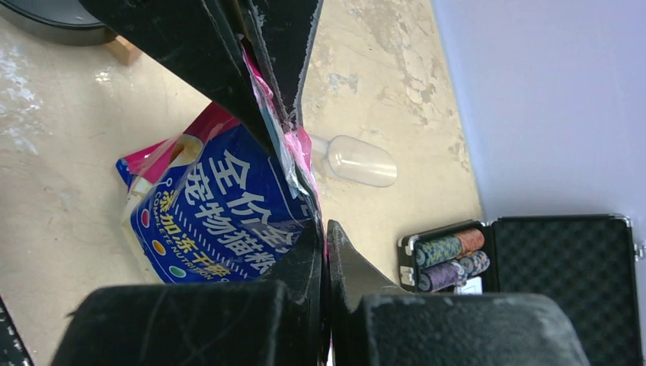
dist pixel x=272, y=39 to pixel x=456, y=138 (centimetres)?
about 62.8 cm
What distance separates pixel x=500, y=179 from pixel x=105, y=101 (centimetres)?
about 66.8 cm
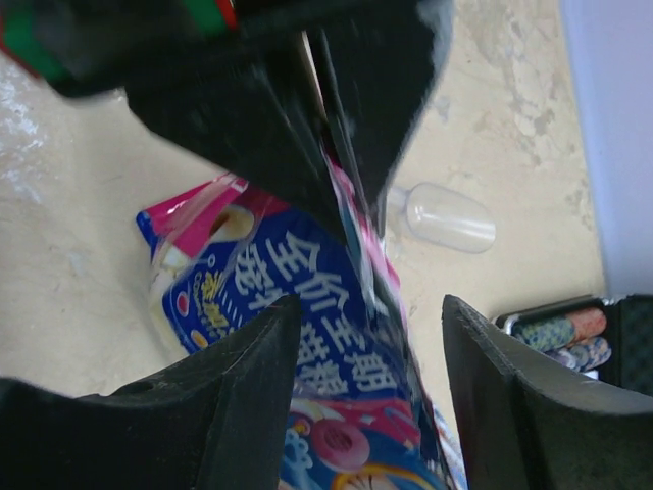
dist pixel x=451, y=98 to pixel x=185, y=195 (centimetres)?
about 31.5 cm
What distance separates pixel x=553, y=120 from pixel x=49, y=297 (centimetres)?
about 60.1 cm
